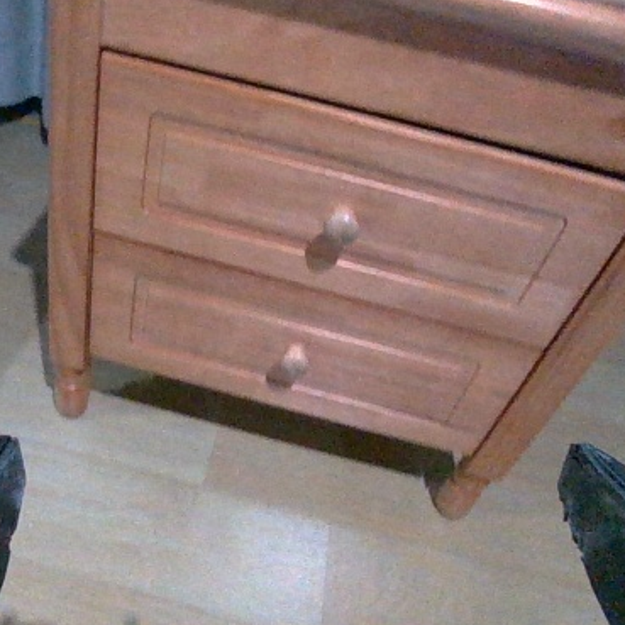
Along whichever side is longest, how long is the drawer at (480, 237) (inches)? Reply in plain English. 14.0 in, roughly.
Work out how far the drawer at (480, 237) is from the camera's viewpoint. Measure in inches. Reply in plain English. About 18.1 in.
What is the distance between the camera and the round wooden knob at (341, 226) (inches)? Reply in plain English. 18.3 in or so.
